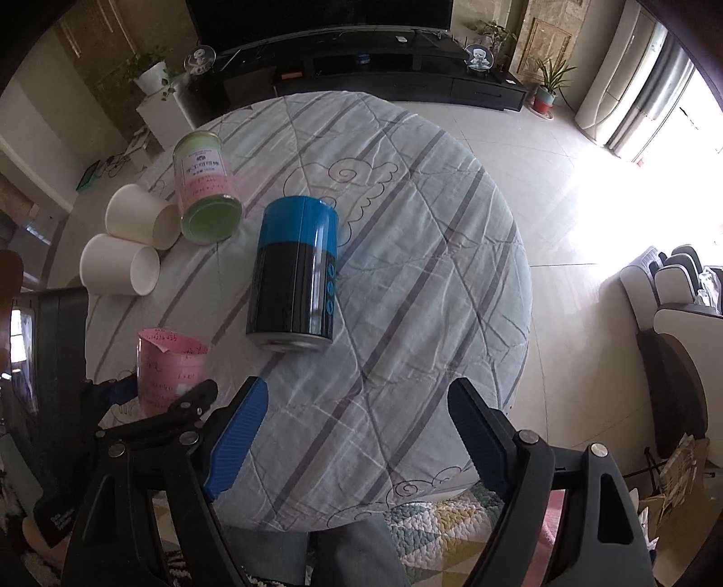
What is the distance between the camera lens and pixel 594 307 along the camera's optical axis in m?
0.941

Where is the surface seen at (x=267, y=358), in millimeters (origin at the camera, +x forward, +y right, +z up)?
(225, -75, -41)

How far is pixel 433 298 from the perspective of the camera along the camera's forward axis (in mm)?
230

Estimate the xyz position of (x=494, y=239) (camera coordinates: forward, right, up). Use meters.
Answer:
(0.246, 0.136, 0.069)

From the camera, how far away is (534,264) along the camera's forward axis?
101.0 cm

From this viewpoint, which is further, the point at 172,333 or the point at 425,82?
the point at 425,82

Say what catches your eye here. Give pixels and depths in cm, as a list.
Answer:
- TV cabinet [398,77]: 114.9 cm
- round table [429,253]: 24.3 cm

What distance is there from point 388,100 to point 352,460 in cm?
178.0

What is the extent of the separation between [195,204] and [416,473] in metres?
0.295

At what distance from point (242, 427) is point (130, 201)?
29.4 cm

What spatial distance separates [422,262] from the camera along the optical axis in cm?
24.1

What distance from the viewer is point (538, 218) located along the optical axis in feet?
3.535

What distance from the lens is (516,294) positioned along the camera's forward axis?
229 millimetres

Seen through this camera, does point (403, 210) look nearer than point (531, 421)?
Yes

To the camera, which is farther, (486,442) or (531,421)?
(531,421)

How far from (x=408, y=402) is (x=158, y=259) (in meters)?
0.293

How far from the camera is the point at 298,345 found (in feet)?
0.617

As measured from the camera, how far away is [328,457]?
0.197m
